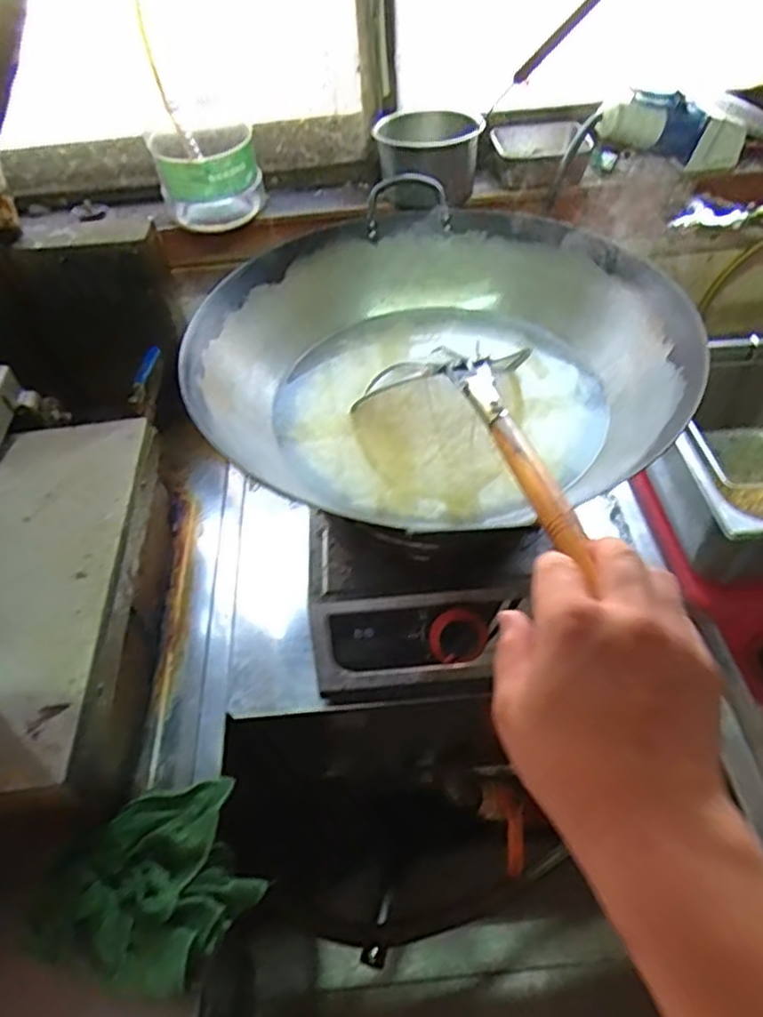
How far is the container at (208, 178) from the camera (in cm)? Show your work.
Endpoints: (158, 177), (263, 177)
Physical size: about 14.7 cm
Apparent size = 263 - 158 = 105 px
Focal length: about 670 px
Depth = focal length * physical size / apparent size = 670 * 14.7 / 105 = 93.8 cm
